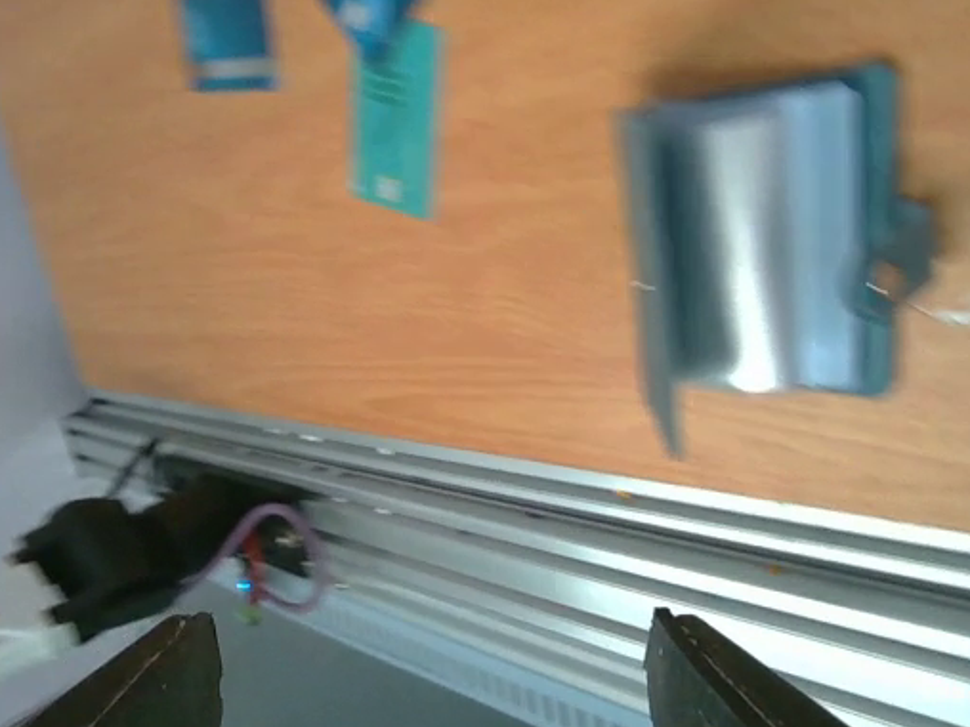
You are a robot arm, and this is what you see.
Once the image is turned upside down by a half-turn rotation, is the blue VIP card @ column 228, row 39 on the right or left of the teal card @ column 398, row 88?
Right
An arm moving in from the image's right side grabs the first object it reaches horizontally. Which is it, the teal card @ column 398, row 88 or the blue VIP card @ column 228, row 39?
The teal card
